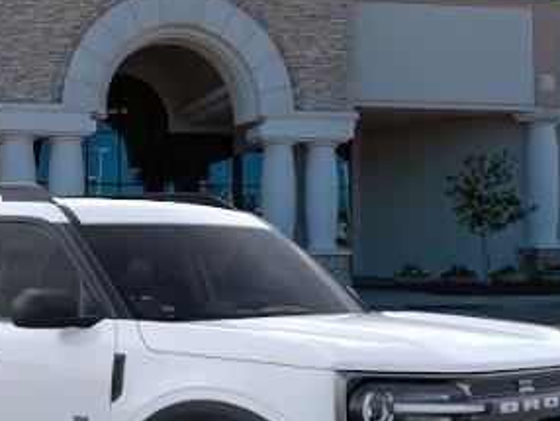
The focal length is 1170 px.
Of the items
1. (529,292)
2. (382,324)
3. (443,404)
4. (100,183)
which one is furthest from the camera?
(100,183)

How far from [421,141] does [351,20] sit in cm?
783

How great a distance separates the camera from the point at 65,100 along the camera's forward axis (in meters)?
29.5

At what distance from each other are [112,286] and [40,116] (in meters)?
25.1

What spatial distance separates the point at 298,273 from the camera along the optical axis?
5.87 meters

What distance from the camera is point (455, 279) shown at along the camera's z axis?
121 feet

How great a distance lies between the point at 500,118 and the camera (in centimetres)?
3658

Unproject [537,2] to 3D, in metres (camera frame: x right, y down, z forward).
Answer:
(7.36, -5.96, 35.23)

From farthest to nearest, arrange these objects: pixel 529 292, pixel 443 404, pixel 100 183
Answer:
1. pixel 100 183
2. pixel 529 292
3. pixel 443 404

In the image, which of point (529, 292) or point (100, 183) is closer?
point (529, 292)

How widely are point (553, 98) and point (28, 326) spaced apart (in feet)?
105

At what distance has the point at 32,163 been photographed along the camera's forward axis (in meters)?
29.5

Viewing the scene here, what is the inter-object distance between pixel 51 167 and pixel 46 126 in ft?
3.47

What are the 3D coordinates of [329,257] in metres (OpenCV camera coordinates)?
(1.31, 1.26, 31.44)

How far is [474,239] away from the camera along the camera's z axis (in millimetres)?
37236

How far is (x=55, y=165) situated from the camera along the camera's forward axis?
29477 mm

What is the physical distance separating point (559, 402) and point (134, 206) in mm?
2111

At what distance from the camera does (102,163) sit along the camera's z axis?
124ft

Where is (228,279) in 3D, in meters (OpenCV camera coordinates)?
(-0.25, 0.33, 5.58)

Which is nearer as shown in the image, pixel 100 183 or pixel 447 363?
pixel 447 363

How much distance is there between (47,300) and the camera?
4675 mm

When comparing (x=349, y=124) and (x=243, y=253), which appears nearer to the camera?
(x=243, y=253)

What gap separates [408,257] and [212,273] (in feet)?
112
